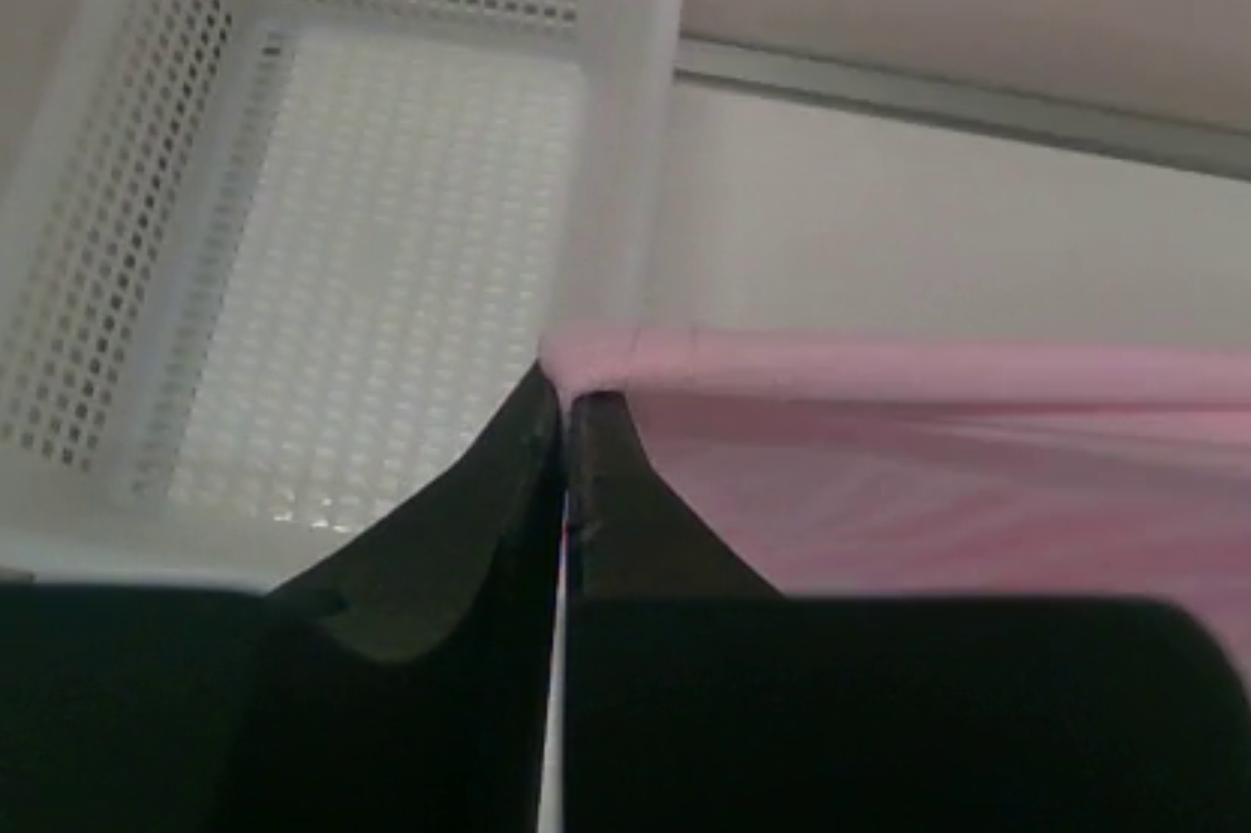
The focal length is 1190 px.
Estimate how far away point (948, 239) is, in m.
0.632
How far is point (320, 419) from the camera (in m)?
0.564
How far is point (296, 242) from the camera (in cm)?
59.8
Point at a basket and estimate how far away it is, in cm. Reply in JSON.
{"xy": [347, 139], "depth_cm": 62.3}
